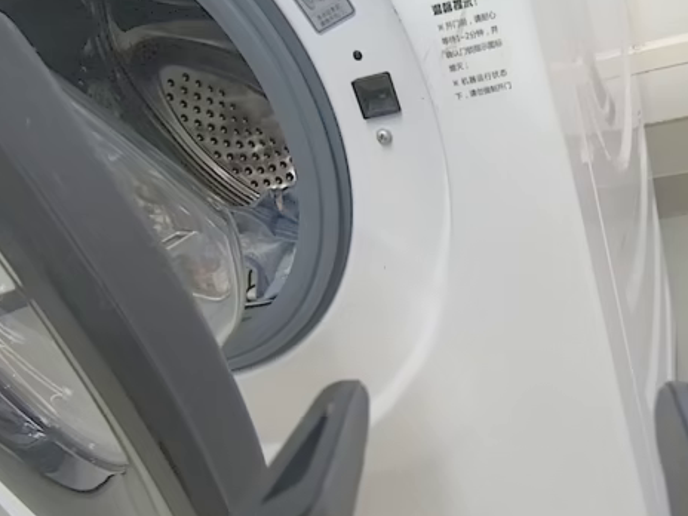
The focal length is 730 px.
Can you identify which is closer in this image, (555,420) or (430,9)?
(430,9)

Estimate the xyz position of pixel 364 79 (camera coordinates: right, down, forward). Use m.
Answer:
(0.012, -0.090, 0.373)

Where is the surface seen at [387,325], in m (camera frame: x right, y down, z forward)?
(0.029, 0.042, 0.449)

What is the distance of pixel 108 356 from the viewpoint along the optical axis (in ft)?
0.737

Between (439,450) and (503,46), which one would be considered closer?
(503,46)

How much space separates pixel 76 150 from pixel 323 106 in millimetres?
190

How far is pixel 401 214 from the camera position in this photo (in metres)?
0.407

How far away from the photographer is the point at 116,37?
0.746m

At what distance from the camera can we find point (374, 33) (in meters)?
0.361

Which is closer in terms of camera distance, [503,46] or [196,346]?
[196,346]

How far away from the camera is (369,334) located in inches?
18.10

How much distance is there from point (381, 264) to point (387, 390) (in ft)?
0.287

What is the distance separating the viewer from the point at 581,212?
35.1cm

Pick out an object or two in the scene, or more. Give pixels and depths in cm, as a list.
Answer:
- drum [206, 122]: 76.9 cm

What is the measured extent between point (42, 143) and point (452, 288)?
0.237 m

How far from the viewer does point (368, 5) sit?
0.354 meters

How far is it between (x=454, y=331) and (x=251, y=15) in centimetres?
19.8

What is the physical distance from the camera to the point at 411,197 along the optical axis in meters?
0.399
